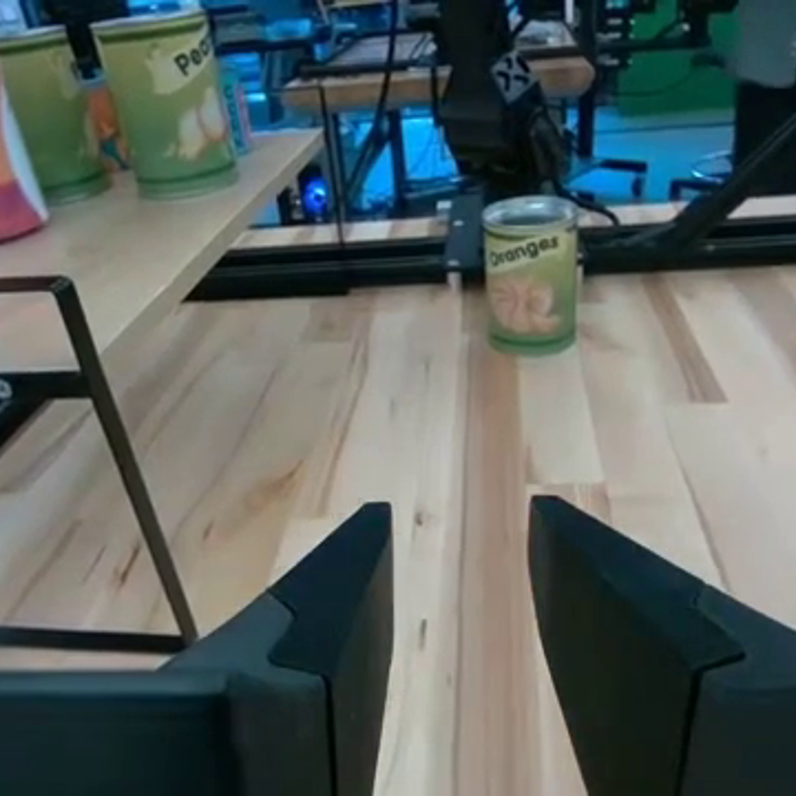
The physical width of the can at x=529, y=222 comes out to 2.5 inches.
